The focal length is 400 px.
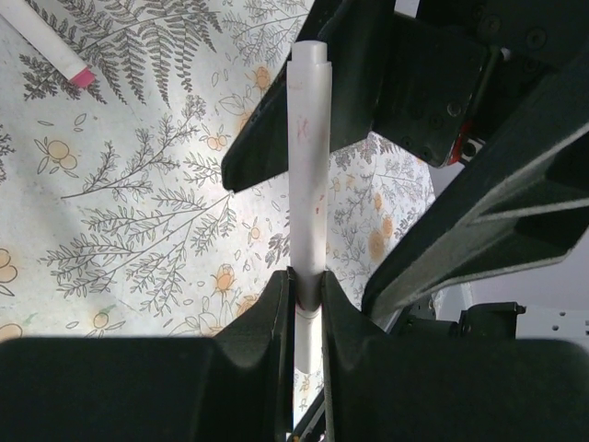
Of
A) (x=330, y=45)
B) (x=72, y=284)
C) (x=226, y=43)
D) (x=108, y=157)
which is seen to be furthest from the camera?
(x=226, y=43)

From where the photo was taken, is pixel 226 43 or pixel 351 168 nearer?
pixel 226 43

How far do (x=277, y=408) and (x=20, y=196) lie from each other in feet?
0.632

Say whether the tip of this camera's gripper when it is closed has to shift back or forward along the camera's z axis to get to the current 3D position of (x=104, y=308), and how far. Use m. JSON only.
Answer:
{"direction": "forward", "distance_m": 0.075}

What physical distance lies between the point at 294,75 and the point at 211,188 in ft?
0.623

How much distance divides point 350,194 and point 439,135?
290mm

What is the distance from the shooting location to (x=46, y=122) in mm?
209

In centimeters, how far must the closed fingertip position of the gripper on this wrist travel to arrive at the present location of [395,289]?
5.6

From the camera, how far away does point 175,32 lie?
0.275 meters

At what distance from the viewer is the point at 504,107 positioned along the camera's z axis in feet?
0.465

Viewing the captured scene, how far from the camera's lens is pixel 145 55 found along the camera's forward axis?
0.840 feet

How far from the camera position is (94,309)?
21.9 centimetres

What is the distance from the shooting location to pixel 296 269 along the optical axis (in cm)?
13.7

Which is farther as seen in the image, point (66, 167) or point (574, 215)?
point (66, 167)

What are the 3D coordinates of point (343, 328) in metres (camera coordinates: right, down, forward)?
(0.011, 0.024, 0.088)

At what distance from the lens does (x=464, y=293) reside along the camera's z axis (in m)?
0.744

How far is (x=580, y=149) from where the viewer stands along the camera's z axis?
0.364ft

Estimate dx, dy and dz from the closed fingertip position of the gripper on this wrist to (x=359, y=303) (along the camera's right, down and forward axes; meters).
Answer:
(0.068, 0.072, 0.290)

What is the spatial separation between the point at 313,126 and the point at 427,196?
1.814 ft

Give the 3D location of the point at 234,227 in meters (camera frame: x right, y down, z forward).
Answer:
(-0.045, 0.005, 0.304)

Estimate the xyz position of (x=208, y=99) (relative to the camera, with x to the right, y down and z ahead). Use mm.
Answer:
(-63, -88, 293)

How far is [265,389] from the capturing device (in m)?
0.051

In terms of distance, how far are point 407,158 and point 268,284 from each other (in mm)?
497

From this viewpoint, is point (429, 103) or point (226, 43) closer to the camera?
point (429, 103)

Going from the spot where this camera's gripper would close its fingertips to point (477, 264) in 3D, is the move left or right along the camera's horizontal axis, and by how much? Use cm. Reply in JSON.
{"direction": "right", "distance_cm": 5.0}

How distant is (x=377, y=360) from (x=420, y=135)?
140mm

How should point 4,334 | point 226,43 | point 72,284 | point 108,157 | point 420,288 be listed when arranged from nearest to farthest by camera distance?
point 420,288, point 4,334, point 72,284, point 108,157, point 226,43
